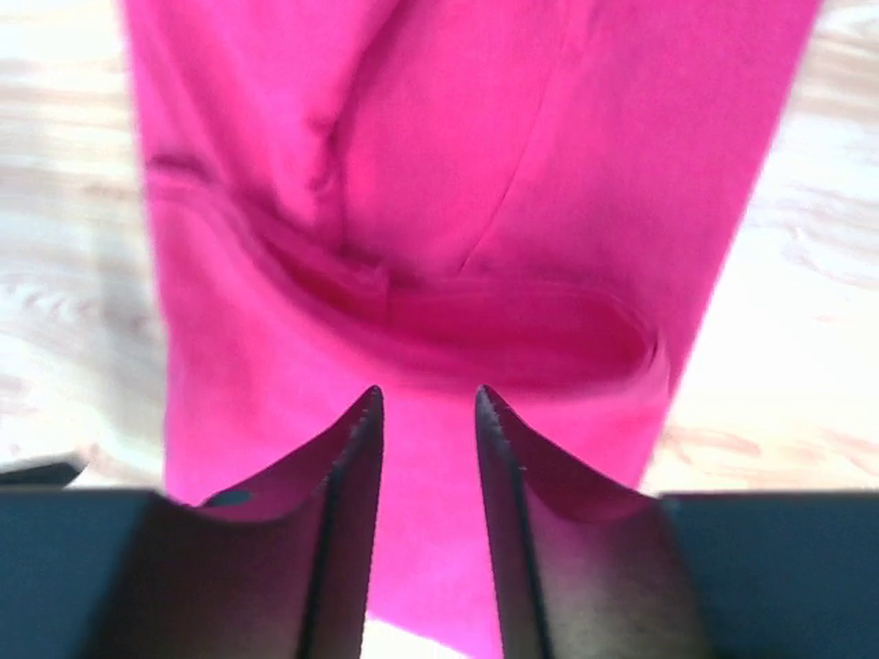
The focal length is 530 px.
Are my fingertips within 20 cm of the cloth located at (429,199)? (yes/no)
Yes.

